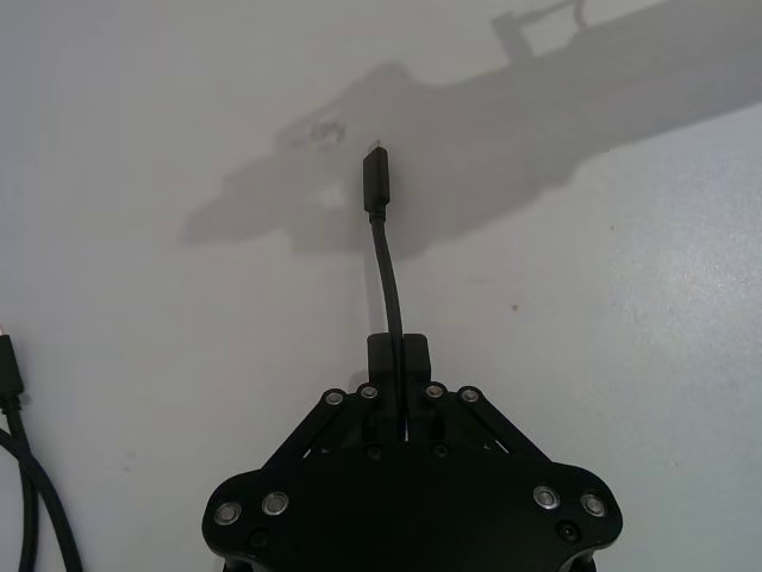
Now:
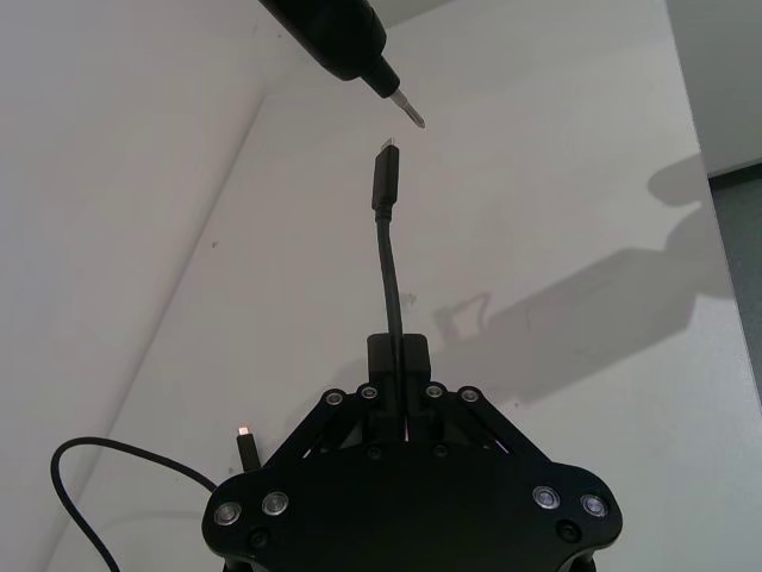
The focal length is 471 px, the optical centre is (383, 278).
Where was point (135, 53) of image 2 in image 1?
out of view
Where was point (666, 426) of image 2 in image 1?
[722, 327]
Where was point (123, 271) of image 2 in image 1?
out of view
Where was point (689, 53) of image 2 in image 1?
out of view
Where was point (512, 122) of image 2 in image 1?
out of view
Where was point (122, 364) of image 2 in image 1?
out of view
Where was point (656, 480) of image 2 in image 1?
[714, 405]
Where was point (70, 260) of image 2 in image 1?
out of view
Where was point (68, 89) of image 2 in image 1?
out of view
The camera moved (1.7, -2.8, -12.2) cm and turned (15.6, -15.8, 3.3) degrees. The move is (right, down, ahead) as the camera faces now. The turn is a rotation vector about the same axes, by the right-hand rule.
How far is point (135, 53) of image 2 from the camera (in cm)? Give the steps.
In image 1: out of view, so can't triangulate
Estimated depth ≈ 56.4 cm
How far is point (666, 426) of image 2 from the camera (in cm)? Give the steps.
In image 1: (722, 327)
Lens distortion: small
With the camera's turn undone = (722, 327) rotated by (-15.6, 15.8, -3.3) degrees = (1027, 471)
Shift in x = 1027 - 666 = 361 px
Pixels from centre = 1027 - 383 = 644 px
Depth = (focal length × move right - pixels from centre × move ahead) / shift = (471 × 1.7 - 644 × (-12.2)) / 361 = (800.7 - (-7856.8)) / 361 = 8657.5 / 361 = 24.0 cm
